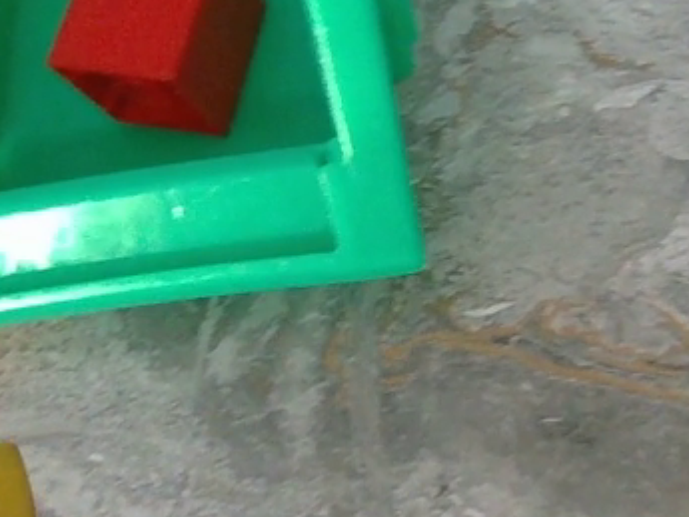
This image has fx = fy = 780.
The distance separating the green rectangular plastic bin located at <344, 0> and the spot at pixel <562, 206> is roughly 7.8 cm.
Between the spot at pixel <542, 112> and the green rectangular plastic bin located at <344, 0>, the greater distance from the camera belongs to the spot at pixel <542, 112>.
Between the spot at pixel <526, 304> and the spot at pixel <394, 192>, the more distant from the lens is the spot at pixel <526, 304>.
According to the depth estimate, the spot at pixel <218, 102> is 18.4 cm from the camera.
